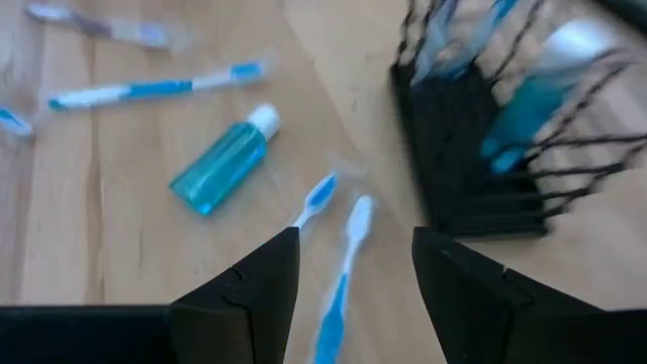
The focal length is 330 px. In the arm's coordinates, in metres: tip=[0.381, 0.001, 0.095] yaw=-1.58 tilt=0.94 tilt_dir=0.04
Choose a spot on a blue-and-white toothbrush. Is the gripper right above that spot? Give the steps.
Blue-and-white toothbrush: pixel (319, 196)
Spot straight below the gripper: (354, 305)
Error right in the image ≈ -0.019 m
Error up in the image ≈ 0.065 m
Image right, in the arm's axes = (cos(yaw), sin(yaw)) = (cos(-1.58), sin(-1.58)) = (-0.009, -1.000)
Image up, in the arm's axes = (-sin(yaw), cos(yaw)) = (1.000, -0.009)
Move = error right * image right + error up * image up = -0.019 * (-0.009, -1.000) + 0.065 * (1.000, -0.009) = (0.065, 0.018) m
Target = tip + move = (0.381, 0.001) + (0.065, 0.018) = (0.446, 0.019) m
Distance to move = sqrt(0.065^2 + 0.018^2) = 0.067 m
Lined up (within 0.02 m)? 0.067 >= 0.02, so no
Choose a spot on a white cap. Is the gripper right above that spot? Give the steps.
White cap: pixel (264, 117)
Spot straight below the gripper: (354, 305)
Error right in the image ≈ -0.059 m
Error up in the image ≈ 0.124 m
Image right, in the arm's axes = (cos(yaw), sin(yaw)) = (cos(-1.58), sin(-1.58)) = (-0.009, -1.000)
Image up, in the arm's axes = (-sin(yaw), cos(yaw)) = (1.000, -0.009)
Move = error right * image right + error up * image up = -0.059 * (-0.009, -1.000) + 0.124 * (1.000, -0.009) = (0.125, 0.058) m
Target = tip + move = (0.381, 0.001) + (0.125, 0.058) = (0.506, 0.059) m
Distance to move = sqrt(0.125^2 + 0.058^2) = 0.138 m
Lined up (within 0.02 m)? 0.138 >= 0.02, so no
